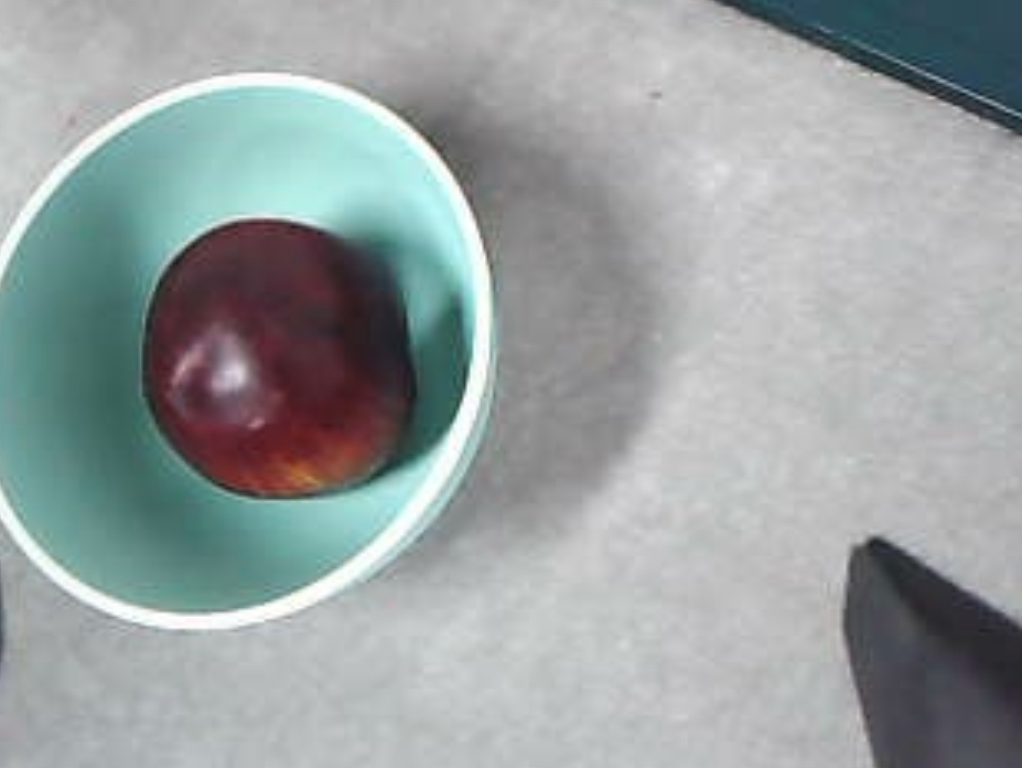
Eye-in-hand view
is the plum at <279, 359> over 25 millimeters wide
(a) No
(b) Yes
(b)
Tell me the distance between the plum at <279, 359> and the bowl at <74, 385>.
(a) 64 millimeters
(b) 111 millimeters
(a)
